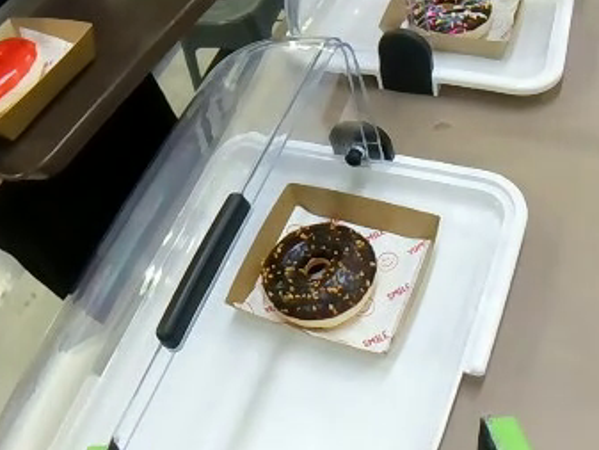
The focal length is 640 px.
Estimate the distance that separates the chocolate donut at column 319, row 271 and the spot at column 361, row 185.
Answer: The actual distance between the chocolate donut at column 319, row 271 and the spot at column 361, row 185 is close to 10.0 cm.
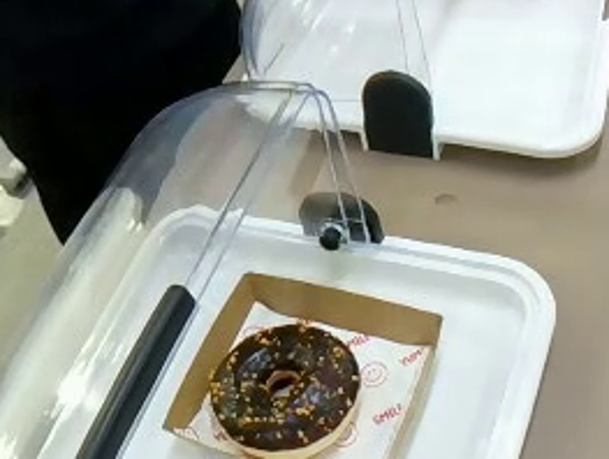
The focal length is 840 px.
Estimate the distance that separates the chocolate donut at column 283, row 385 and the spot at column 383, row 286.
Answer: The actual distance between the chocolate donut at column 283, row 385 and the spot at column 383, row 286 is close to 10.3 cm.
